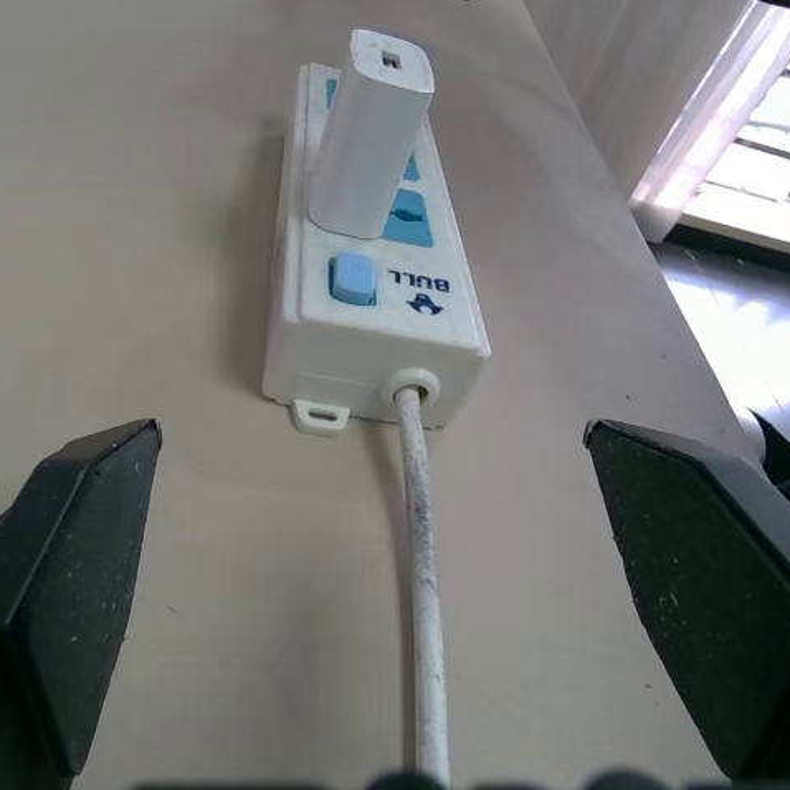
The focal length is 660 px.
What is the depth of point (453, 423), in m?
0.197
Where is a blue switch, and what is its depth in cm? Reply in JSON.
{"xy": [351, 273], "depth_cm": 17.0}
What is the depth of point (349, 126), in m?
0.164
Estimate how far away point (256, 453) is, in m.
0.170
